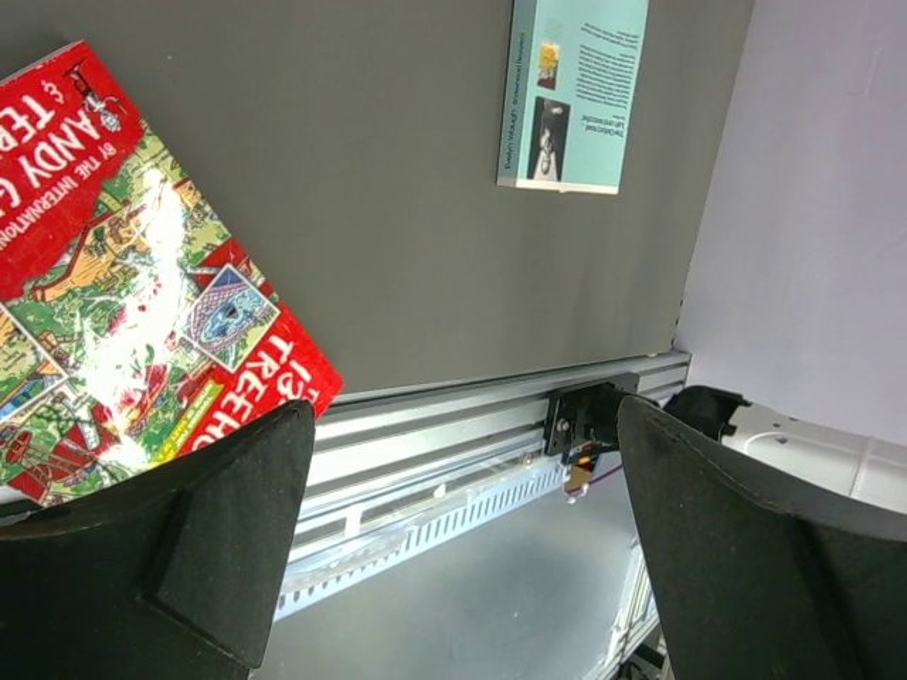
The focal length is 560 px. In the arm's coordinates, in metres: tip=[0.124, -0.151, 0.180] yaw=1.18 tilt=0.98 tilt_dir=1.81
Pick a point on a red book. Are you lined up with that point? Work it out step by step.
Red book: pixel (149, 340)
Spot straight below the gripper: (200, 307)
Error right in the picture ~ -0.024 m
Error up in the picture ~ -0.009 m
Picture right, in the arm's axes = (cos(yaw), sin(yaw)) = (cos(1.18), sin(1.18)) = (0.381, 0.925)
Picture up, in the arm's axes = (-sin(yaw), cos(yaw)) = (-0.925, 0.381)
Move = error right * picture right + error up * picture up = -0.024 * (0.381, 0.925) + (-0.009) * (-0.925, 0.381) = (-0.001, -0.026) m
New position = tip + move = (0.124, -0.151) + (-0.001, -0.026) = (0.123, -0.177) m
Length of the move = sqrt((-0.001)**2 + (-0.026)**2) = 0.026 m
Lined up (within 0.02 m)? 0.026 >= 0.02, so no
